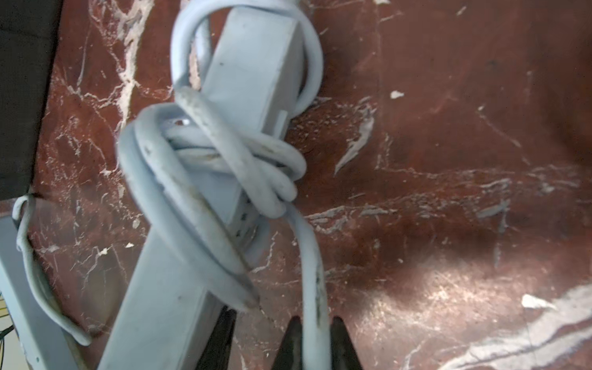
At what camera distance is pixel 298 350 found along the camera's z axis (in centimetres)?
7.7

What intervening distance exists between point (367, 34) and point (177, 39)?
3.22 inches

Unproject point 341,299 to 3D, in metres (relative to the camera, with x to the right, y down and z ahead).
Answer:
(0.027, 0.062, 0.154)

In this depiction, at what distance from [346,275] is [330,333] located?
0.07 m

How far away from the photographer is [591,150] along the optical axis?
0.09 meters

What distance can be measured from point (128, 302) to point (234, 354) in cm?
14.8

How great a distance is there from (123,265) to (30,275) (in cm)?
19.8

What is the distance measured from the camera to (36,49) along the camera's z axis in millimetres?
256

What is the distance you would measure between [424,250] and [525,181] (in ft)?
0.16

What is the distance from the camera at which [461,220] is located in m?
0.11

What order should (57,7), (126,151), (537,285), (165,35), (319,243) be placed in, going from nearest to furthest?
(126,151) → (537,285) → (319,243) → (165,35) → (57,7)

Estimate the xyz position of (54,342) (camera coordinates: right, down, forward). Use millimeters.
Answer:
(-304, 186, 363)

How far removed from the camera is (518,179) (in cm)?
10.1

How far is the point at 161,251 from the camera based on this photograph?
0.09 metres

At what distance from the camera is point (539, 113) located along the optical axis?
9.4 cm

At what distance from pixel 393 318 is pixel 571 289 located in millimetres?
76

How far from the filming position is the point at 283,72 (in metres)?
0.10

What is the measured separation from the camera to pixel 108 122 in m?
0.25

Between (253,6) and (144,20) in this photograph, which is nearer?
(253,6)

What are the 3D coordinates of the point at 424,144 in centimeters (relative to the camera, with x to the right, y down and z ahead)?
(5.9, -1.7, 11.7)

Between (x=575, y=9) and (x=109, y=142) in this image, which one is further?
(x=109, y=142)

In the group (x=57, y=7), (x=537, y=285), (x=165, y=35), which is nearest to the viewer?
(x=537, y=285)

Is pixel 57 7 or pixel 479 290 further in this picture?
pixel 57 7
